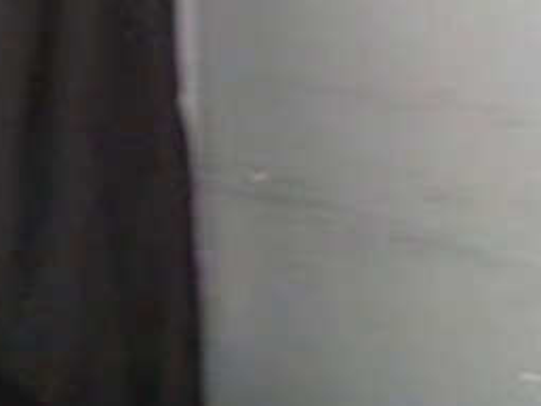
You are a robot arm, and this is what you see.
Q1. How far from the camera would you say the surface at (169, 13) is? Tell me briefly.
A1. The z-distance from the camera to the surface at (169, 13) is 0.947 metres.

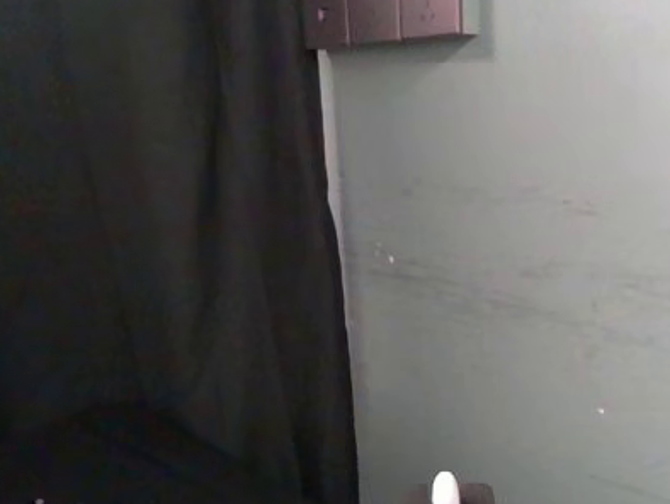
Q2. How far from the camera would you say the spoon seen at (444, 501) is? Tell me briefly.
A2. The z-distance from the camera to the spoon seen at (444, 501) is 0.149 metres.

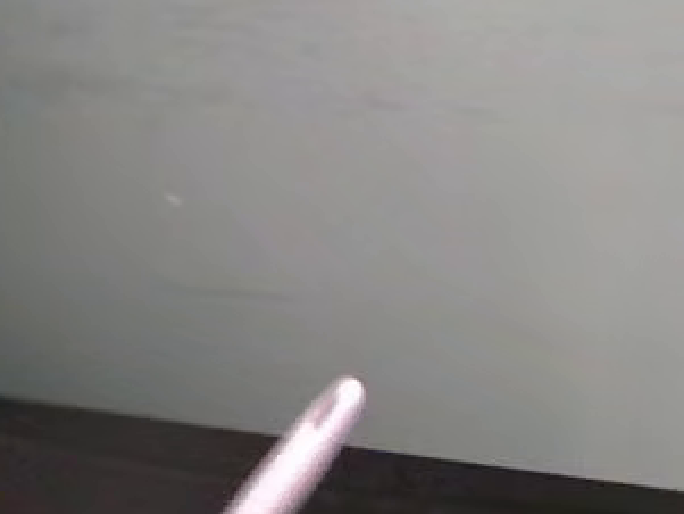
Q3. How far from the camera would you say the spoon seen at (273, 499) is? Tell me briefly.
A3. The z-distance from the camera to the spoon seen at (273, 499) is 0.213 metres.

